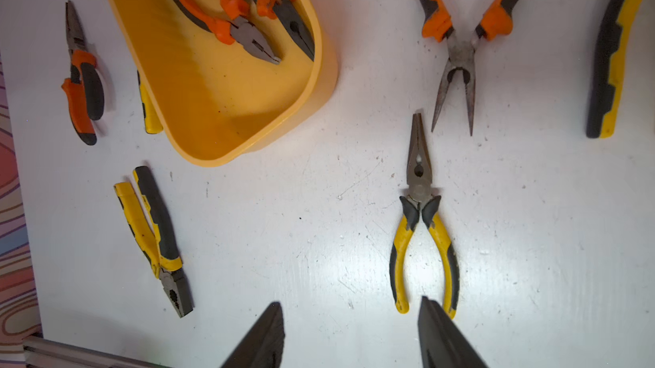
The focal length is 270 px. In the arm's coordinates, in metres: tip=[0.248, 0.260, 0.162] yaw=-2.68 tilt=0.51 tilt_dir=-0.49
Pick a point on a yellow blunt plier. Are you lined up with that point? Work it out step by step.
Yellow blunt plier: pixel (156, 241)
Spot straight below the gripper: (411, 217)
Error right in the image ≈ -0.298 m
Error up in the image ≈ -0.051 m
Image right, in the arm's axes = (cos(yaw), sin(yaw)) = (cos(-2.68), sin(-2.68)) = (-0.895, -0.445)
Image up, in the arm's axes = (-sin(yaw), cos(yaw)) = (0.445, -0.895)
Move = error right × image right + error up × image up = -0.298 × (-0.895, -0.445) + (-0.051) × (0.445, -0.895) = (0.244, 0.178) m
Target = tip + move = (0.248, 0.260) + (0.244, 0.178) = (0.492, 0.438) m
Distance to move = √(0.244² + 0.178²) = 0.302 m
Lined up (within 0.02 m)? 0.302 ≥ 0.02, so no
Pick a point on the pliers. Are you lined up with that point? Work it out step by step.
Pliers: pixel (494, 25)
Spot straight below the gripper: (411, 217)
Error right in the image ≈ 0.058 m
Error up in the image ≈ 0.140 m
Image right, in the arm's axes = (cos(yaw), sin(yaw)) = (cos(-2.68), sin(-2.68)) = (-0.895, -0.445)
Image up, in the arm's axes = (-sin(yaw), cos(yaw)) = (0.445, -0.895)
Move = error right × image right + error up × image up = 0.058 × (-0.895, -0.445) + 0.140 × (0.445, -0.895) = (0.010, -0.151) m
Target = tip + move = (0.248, 0.260) + (0.010, -0.151) = (0.258, 0.109) m
Distance to move = √(0.010² + (-0.151)²) = 0.151 m
Lined up (within 0.02 m)? 0.151 ≥ 0.02, so no
